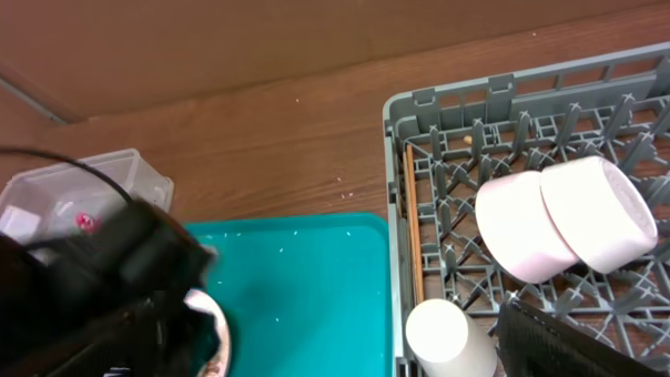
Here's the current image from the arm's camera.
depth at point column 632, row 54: 16 inches
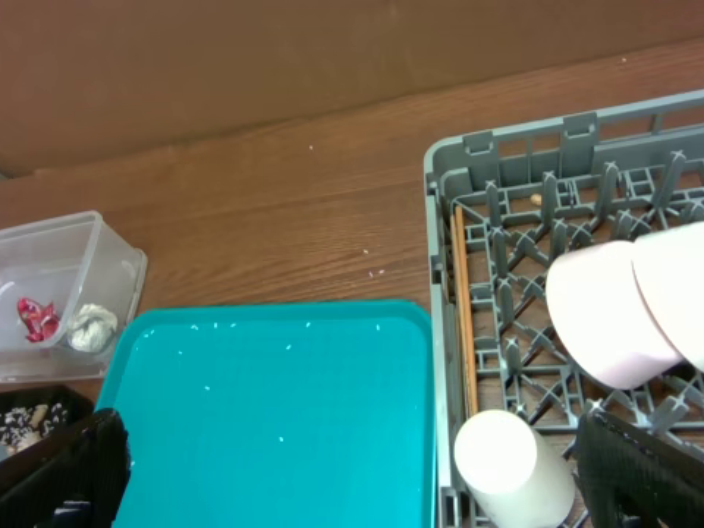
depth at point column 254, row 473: 19 inches
